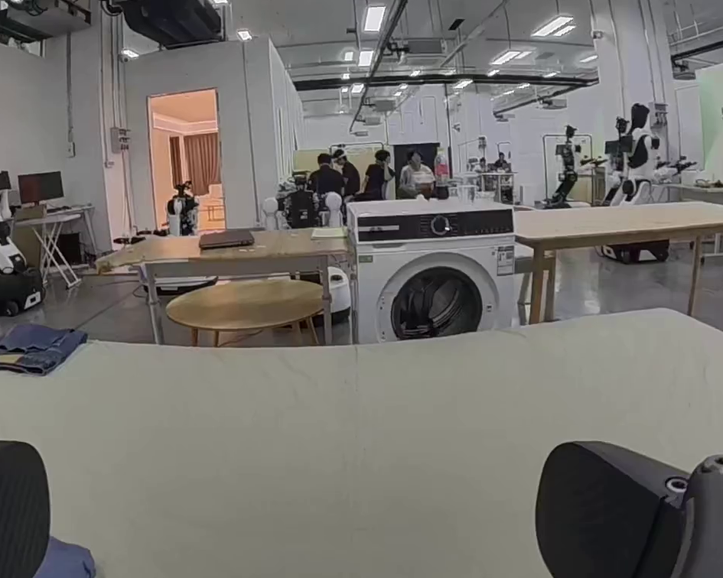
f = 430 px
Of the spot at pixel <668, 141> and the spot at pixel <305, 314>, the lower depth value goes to the spot at pixel <305, 314>.
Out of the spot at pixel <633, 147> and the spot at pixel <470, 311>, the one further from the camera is the spot at pixel <633, 147>.
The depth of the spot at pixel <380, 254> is 1.50 meters.
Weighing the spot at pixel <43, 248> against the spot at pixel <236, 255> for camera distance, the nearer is the spot at pixel <236, 255>.
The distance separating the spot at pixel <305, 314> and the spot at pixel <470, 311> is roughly 0.65 meters.
